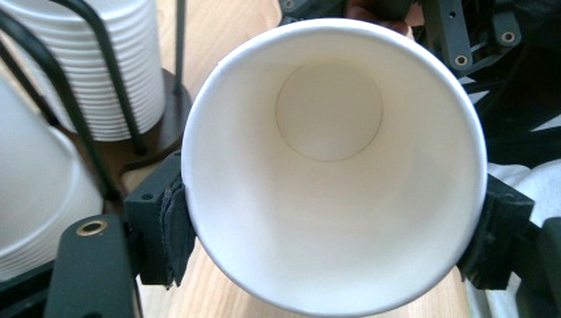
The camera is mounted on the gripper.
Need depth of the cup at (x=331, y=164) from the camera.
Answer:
about 12 cm
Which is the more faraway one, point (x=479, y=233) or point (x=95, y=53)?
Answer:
point (x=95, y=53)
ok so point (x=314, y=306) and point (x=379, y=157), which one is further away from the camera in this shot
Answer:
point (x=379, y=157)
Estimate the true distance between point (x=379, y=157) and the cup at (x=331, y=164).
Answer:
about 2 cm
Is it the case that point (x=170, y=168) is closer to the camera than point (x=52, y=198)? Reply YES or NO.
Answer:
YES
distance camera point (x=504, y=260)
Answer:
about 7 cm
